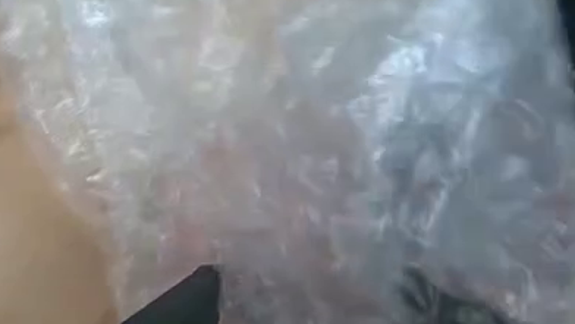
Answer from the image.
(1) Work out which of the point at (386, 72) and the point at (329, 207) is closer to the camera.
Solution: the point at (329, 207)
(2) Find the distance between the point at (118, 188) and the camera.
Solution: 12.6 centimetres
(3) Kindly provide the distance between the point at (46, 63) and the point at (386, 72).
Solution: 9.7 centimetres
(4) How much distance separates the camera from the point at (292, 65)?
Solution: 14.2 centimetres
(5) Please give distance of the point at (329, 207) from the point at (99, 279).
Solution: 7.0 centimetres
(6) Depth estimate for the point at (63, 96), please.
Solution: 12.7 centimetres
(7) How far is the point at (46, 63) from me, looking through this camera?
Solution: 12.7 centimetres
(8) What's the distance from my viewpoint to the point at (99, 279)?
Solution: 13.3 centimetres
